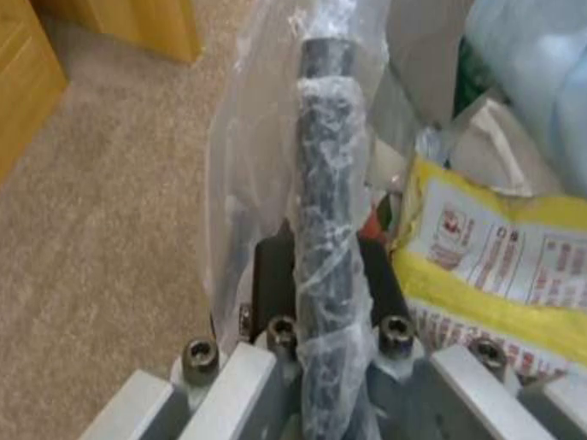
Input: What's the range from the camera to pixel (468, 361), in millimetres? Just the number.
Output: 86
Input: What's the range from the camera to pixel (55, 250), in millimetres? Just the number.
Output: 445
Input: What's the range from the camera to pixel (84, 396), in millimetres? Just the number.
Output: 378
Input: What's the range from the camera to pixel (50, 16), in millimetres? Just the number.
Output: 612
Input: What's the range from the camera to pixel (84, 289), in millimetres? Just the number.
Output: 424
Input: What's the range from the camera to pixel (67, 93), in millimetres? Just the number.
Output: 546
